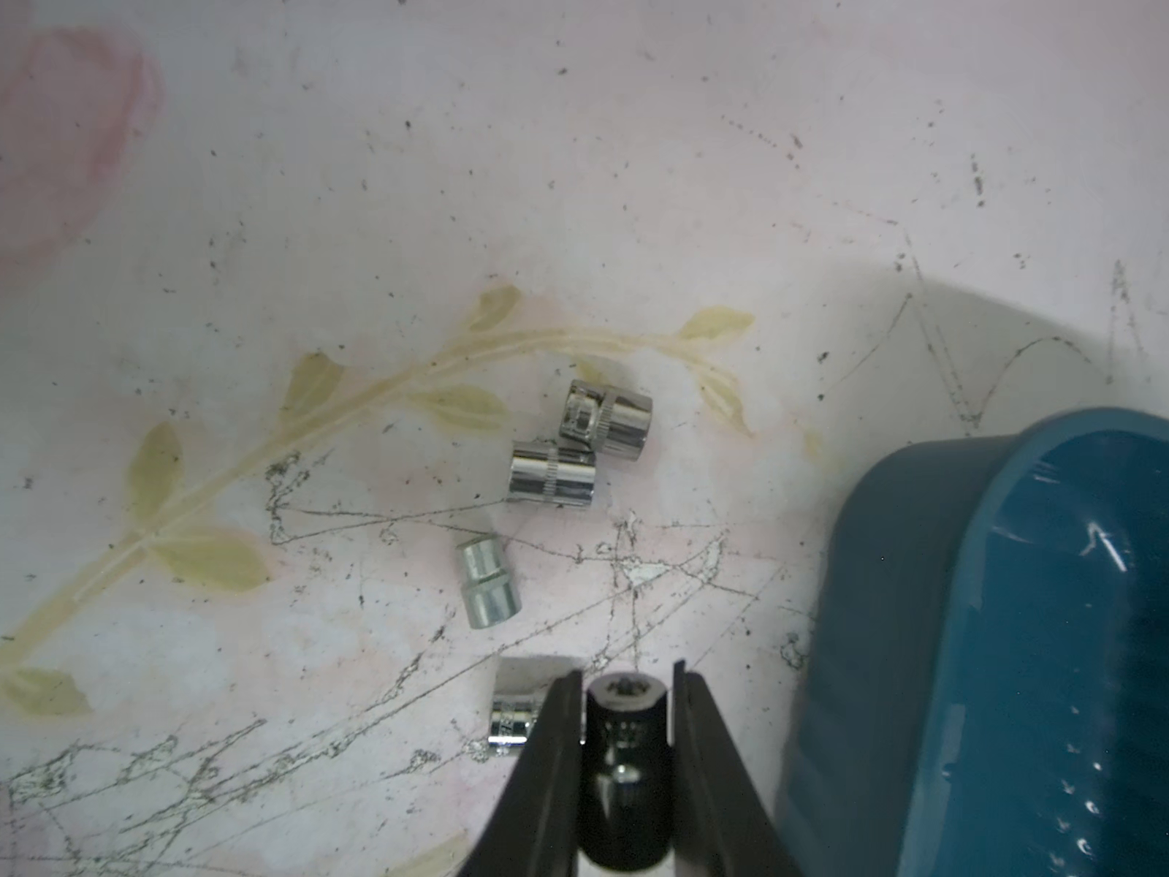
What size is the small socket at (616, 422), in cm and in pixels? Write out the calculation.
True size ≈ 2.5 cm
Edge pixels: (565, 409), (648, 430)
Apparent size = sqrt((648 - 565)^2 + (430 - 409)^2) = 86 px
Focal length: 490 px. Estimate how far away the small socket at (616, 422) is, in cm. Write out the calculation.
Depth = focal length * true size / apparent size = 490 * 2.5 / 86 = 14.2 cm
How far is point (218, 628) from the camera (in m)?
0.14
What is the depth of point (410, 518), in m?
0.15
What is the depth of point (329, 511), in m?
0.15
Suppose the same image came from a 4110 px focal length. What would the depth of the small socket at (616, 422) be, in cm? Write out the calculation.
Depth = focal length * true size / apparent size = 4110 * 2.5 / 86 = 119.5 cm
